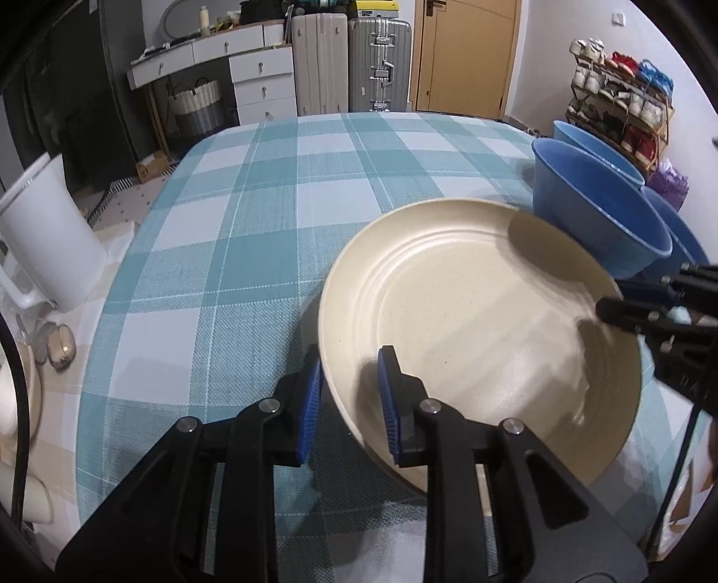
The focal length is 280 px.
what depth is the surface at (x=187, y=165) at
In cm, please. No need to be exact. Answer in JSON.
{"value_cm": 36}
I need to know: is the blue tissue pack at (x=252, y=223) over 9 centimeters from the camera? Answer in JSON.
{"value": null}
